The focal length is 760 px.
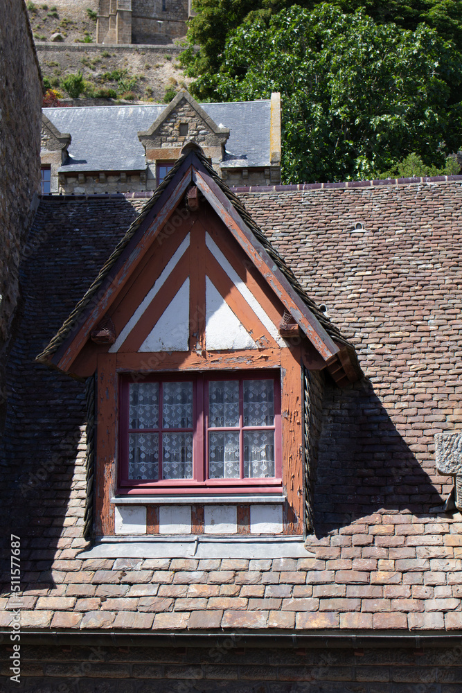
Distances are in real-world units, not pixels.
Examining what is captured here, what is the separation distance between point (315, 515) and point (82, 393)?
8.83 ft

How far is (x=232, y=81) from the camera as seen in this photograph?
2816cm

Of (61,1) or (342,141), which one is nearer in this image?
(342,141)

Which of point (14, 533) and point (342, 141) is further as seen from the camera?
point (342, 141)

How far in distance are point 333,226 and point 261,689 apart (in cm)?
560

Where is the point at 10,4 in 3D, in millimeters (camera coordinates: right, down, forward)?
(-2693, -4180, 9266)

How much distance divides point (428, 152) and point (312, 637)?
22692 millimetres

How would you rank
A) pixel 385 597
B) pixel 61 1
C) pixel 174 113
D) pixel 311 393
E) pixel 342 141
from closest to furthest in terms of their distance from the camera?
pixel 385 597 → pixel 311 393 → pixel 174 113 → pixel 342 141 → pixel 61 1

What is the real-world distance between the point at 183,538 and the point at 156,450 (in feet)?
2.56

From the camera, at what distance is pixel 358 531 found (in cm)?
613

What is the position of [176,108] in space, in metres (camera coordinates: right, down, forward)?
(-1.39, -6.06, 19.31)

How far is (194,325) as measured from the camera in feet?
22.2

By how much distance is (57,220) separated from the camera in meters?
9.98

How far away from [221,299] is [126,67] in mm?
59457

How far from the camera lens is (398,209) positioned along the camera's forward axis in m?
9.58

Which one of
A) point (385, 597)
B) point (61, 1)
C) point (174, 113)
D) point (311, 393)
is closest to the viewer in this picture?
point (385, 597)

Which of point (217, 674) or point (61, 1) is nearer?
point (217, 674)

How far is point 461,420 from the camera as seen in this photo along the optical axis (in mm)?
6855

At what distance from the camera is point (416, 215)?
940 cm

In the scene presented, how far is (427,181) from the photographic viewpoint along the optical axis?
9977 mm

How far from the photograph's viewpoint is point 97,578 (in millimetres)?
6070

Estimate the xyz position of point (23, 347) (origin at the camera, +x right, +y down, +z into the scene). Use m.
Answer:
(-2.21, 0.01, 8.10)

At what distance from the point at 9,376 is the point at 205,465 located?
2508 millimetres
